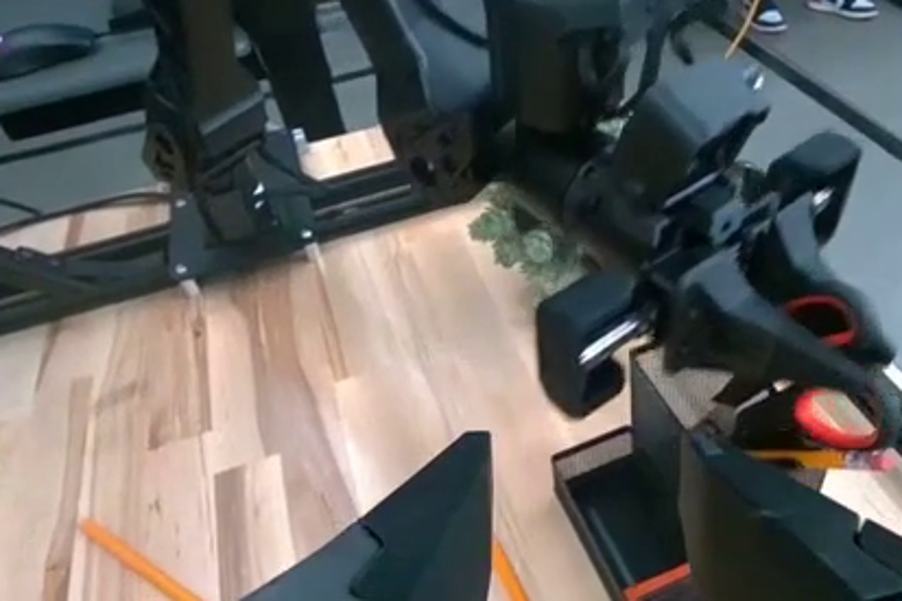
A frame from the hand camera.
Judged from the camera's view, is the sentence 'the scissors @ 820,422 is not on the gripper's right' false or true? false
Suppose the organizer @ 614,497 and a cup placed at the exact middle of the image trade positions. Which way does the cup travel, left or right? right
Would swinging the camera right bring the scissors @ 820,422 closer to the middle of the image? yes
